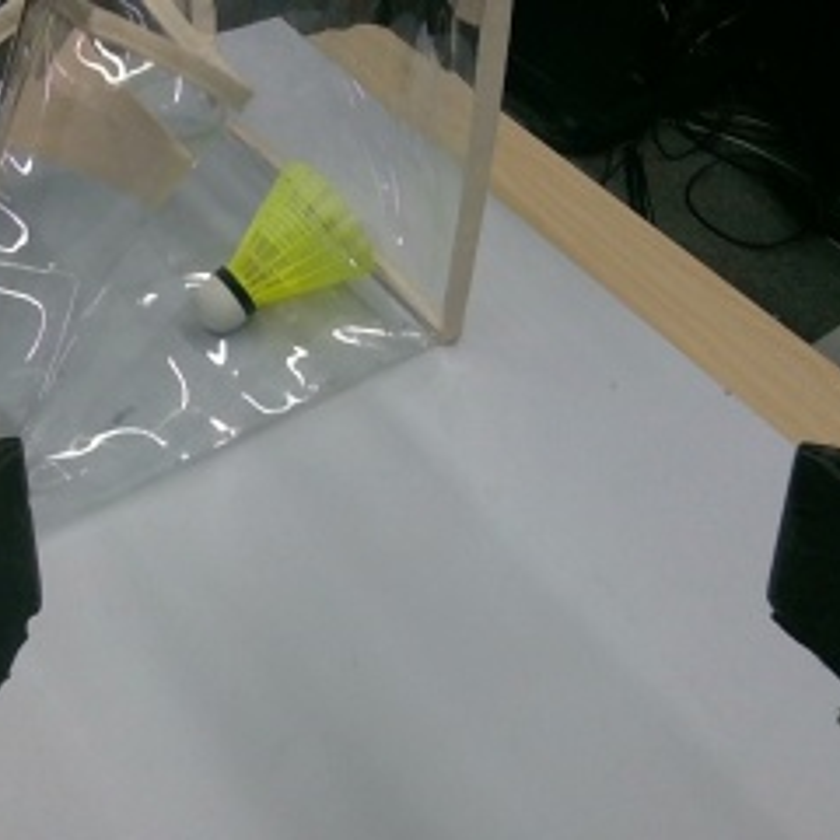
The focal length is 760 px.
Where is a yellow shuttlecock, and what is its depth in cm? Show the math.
Pixel: (292, 246)
Edges: (186, 280), (347, 211)
Apparent size = sqrt((347 - 186)^2 + (280 - 211)^2) = 175 px
Real size: about 8.8 cm
Distance = focal length * real size / apparent size = 760 * 8.8 / 175 = 38.2 cm
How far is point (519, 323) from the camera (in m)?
0.386
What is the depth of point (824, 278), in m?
1.418
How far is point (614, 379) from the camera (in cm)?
37.1
